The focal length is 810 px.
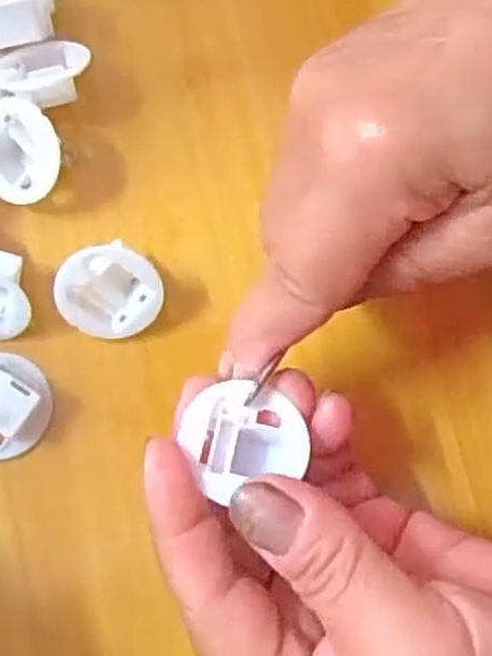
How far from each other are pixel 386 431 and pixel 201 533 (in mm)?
88

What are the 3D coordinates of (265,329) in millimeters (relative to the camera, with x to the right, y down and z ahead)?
(5, 0, 206)

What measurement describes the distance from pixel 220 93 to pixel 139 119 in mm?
31

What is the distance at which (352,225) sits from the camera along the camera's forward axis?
18.1cm

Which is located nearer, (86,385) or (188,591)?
(188,591)

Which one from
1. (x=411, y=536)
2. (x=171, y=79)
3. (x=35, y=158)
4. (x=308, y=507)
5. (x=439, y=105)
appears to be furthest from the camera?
(x=171, y=79)

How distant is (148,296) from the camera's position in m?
0.25

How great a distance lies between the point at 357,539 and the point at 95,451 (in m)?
0.10

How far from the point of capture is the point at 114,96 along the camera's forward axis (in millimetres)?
276

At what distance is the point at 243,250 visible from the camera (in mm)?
273

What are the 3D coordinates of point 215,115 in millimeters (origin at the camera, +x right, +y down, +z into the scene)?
(-11, -75, 281)

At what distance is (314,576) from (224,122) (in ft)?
0.53

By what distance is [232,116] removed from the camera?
0.28 m

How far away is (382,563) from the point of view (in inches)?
7.38

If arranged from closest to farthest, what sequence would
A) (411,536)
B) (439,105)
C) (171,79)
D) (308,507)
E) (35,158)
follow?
(439,105), (308,507), (411,536), (35,158), (171,79)

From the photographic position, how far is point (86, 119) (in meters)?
0.27

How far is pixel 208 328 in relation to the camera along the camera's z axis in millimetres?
265

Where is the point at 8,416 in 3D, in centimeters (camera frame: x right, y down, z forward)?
(-7.2, 2.7, 24.1)

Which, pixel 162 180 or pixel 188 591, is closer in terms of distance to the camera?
pixel 188 591

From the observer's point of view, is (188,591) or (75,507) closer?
(188,591)

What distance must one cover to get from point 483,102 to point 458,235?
0.03 meters

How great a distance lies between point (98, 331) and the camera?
256mm
